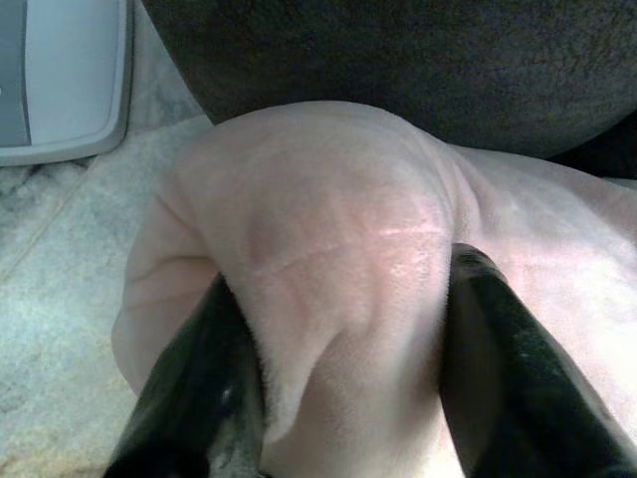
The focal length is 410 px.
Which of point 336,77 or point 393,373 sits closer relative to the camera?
point 393,373

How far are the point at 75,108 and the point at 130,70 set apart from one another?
0.250 feet

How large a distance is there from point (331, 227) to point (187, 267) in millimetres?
54

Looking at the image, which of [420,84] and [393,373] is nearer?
[393,373]

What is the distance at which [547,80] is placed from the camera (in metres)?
0.153

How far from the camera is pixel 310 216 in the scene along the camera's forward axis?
2.51 inches

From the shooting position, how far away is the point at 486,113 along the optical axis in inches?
6.75

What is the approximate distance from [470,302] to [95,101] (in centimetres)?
43.7

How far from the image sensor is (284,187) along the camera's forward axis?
2.63 inches

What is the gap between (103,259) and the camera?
0.408 m

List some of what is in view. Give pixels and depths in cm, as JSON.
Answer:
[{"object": "pink pillow", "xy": [337, 259], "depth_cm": 6.3}]

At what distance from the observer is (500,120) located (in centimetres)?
17.8

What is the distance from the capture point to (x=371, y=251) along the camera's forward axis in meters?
0.064

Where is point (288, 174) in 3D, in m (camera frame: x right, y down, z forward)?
(-0.005, -0.010, 0.068)

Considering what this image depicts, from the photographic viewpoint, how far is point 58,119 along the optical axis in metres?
0.384

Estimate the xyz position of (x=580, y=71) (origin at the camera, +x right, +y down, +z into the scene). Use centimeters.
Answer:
(9.7, -6.1, 14.9)

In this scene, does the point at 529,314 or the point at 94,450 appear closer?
the point at 529,314

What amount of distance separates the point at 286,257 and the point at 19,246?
17.73 inches
